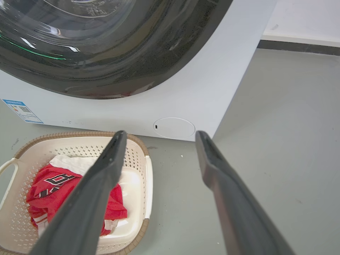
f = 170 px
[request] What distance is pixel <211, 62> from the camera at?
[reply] Roughly 30.1 cm
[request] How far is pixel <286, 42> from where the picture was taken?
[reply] Roughly 86.8 cm
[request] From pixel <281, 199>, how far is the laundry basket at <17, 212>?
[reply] Roughly 64.3 cm
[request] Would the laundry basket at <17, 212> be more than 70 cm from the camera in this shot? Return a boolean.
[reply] False
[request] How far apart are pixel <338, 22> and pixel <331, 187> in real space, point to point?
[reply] Roughly 73.6 cm
